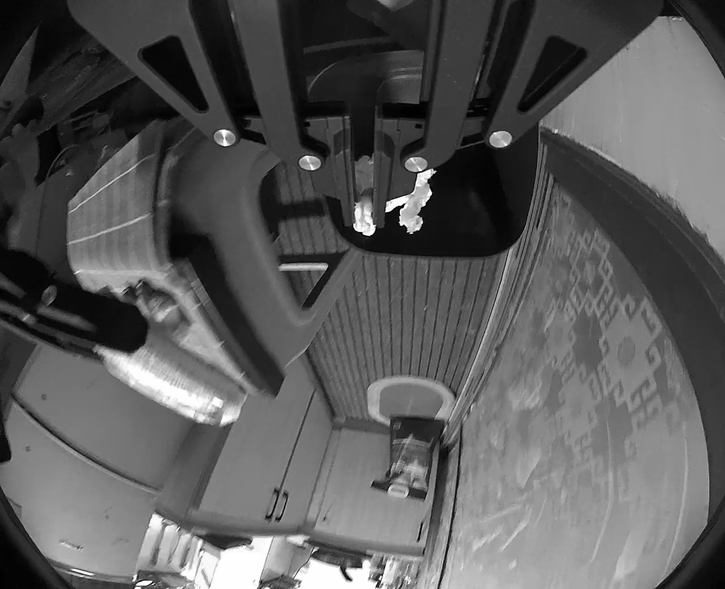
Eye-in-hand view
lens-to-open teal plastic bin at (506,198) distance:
303 millimeters
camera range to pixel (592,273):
247 millimeters
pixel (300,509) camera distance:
942 millimeters
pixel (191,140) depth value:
150 millimeters
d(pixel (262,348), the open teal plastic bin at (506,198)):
324 millimeters
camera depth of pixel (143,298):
183 millimeters
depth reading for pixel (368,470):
1185 millimeters
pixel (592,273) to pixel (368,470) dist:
1348 millimeters
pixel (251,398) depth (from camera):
649 millimeters
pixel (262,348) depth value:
237 millimeters
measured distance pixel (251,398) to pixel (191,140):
659 millimeters
